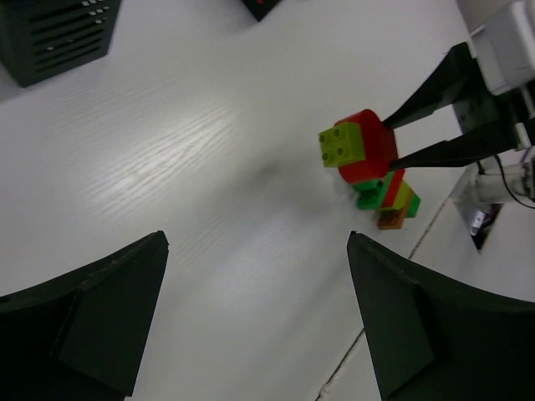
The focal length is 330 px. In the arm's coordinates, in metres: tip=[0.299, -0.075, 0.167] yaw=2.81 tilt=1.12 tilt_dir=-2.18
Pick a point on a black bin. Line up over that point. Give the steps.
Black bin: pixel (48, 37)
Where the gripper would land: (171, 250)
Error right in the picture ≈ -0.098 m
Error up in the picture ≈ 0.131 m
Picture right, in the arm's axes = (cos(yaw), sin(yaw)) = (cos(2.81), sin(2.81)) = (-0.946, 0.326)
Picture up, in the arm's axes = (-sin(yaw), cos(yaw)) = (-0.326, -0.946)
Move = error right × picture right + error up × picture up = -0.098 × (-0.946, 0.326) + 0.131 × (-0.326, -0.946) = (0.050, -0.156) m
Target = tip + move = (0.299, -0.075) + (0.050, -0.156) = (0.349, -0.231) m
Distance to move = √(0.050² + (-0.156)²) = 0.164 m
Lined up already (within 0.02 m)? 0.164 ≥ 0.02, so no
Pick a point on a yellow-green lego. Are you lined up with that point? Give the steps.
Yellow-green lego: pixel (340, 142)
Where the gripper would land: (171, 250)
Error right in the picture ≈ 0.111 m
Error up in the picture ≈ 0.086 m
Picture right, in the arm's axes = (cos(yaw), sin(yaw)) = (cos(2.81), sin(2.81)) = (-0.946, 0.326)
Picture up, in the arm's axes = (-sin(yaw), cos(yaw)) = (-0.326, -0.946)
Move = error right × picture right + error up × picture up = 0.111 × (-0.946, 0.326) + 0.086 × (-0.326, -0.946) = (-0.133, -0.045) m
Target = tip + move = (0.299, -0.075) + (-0.133, -0.045) = (0.166, -0.120) m
Distance to move = √((-0.133)² + (-0.045)²) = 0.140 m
Lined up (within 0.02 m)? 0.140 ≥ 0.02, so no
